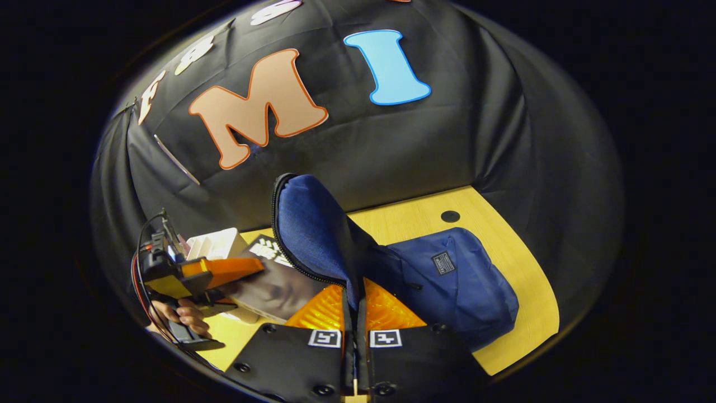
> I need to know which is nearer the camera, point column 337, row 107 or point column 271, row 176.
Between point column 337, row 107 and point column 271, row 176, the one more in the foreground is point column 337, row 107.
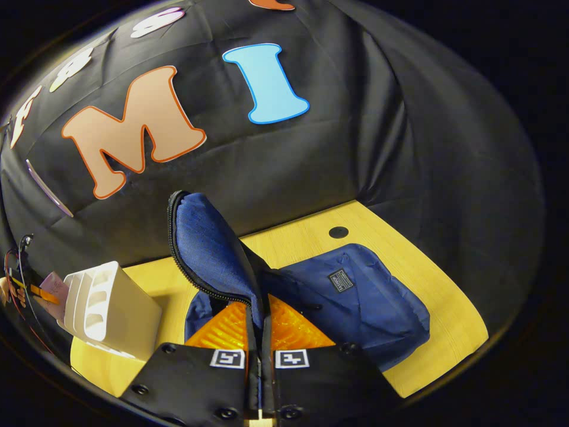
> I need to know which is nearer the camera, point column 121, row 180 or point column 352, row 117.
Between point column 121, row 180 and point column 352, row 117, the one more in the foreground is point column 121, row 180.
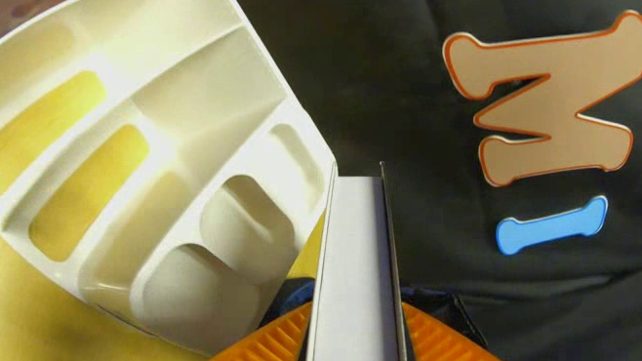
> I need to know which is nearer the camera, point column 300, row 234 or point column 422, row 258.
Between point column 300, row 234 and point column 422, row 258, the one more in the foreground is point column 300, row 234.
